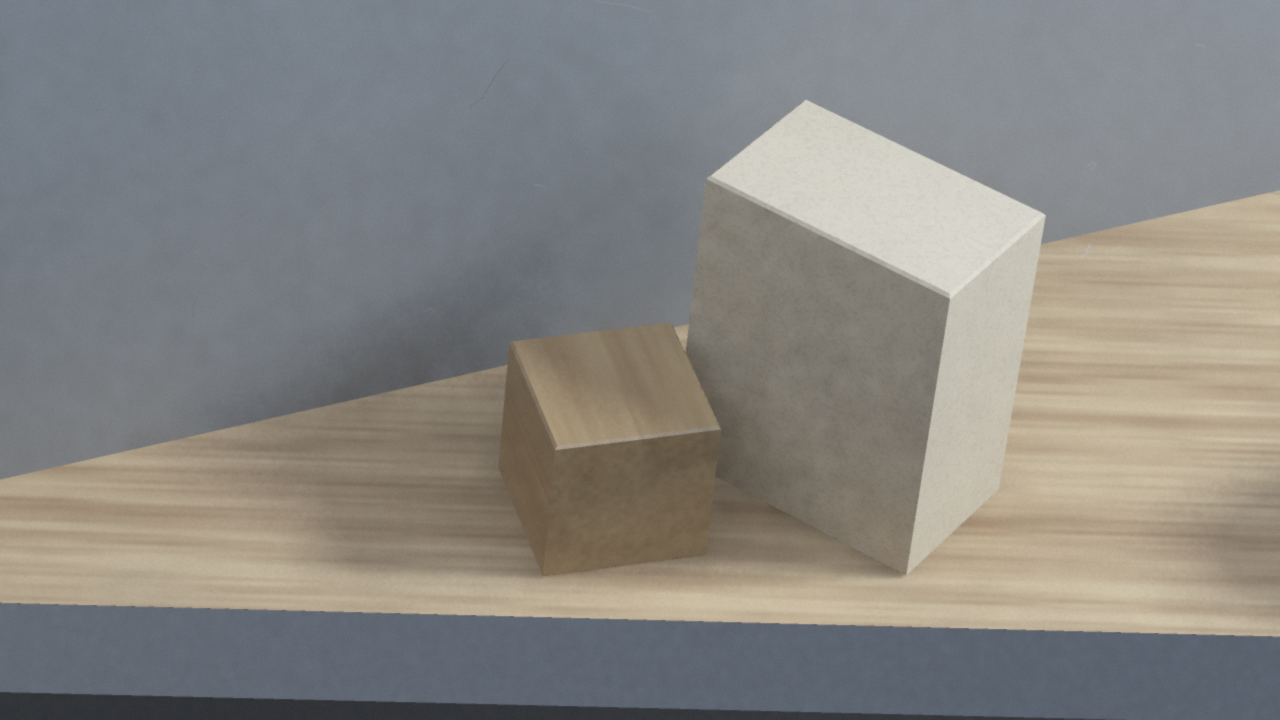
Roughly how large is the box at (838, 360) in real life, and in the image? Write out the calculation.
Real size ≈ 9.6 cm
Edge pixels: (770, 504), (934, 162)
Size in pixels = √((934 − 770)² + (504 − 162)²) = 379 px
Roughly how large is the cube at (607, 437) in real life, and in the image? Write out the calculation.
Real size ≈ 5.6 cm
Edge pixels: (595, 332), (623, 565)
Size in pixels = √((623 − 595)² + (565 − 332)²) = 235 px
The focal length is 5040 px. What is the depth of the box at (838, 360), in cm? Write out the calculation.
Distance from the camera = focal length × real size ÷ size in pixels = 5040 × 9.6 ÷ 379 = 127.7 cm
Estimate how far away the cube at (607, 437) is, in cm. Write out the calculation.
Distance from the camera = focal length × real size ÷ size in pixels = 5040 × 5.6 ÷ 235 = 120.1 cm
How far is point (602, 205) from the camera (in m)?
1.24
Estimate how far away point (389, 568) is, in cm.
120.1
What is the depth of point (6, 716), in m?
0.76
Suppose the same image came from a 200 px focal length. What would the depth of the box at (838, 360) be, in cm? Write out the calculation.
Distance from the camera = focal length × real size ÷ size in pixels = 200 × 9.6 ÷ 379 = 5.1 cm
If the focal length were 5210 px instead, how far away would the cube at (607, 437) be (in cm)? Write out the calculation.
Distance from the camera = focal length × real size ÷ size in pixels = 5210 × 5.6 ÷ 235 = 124.2 cm
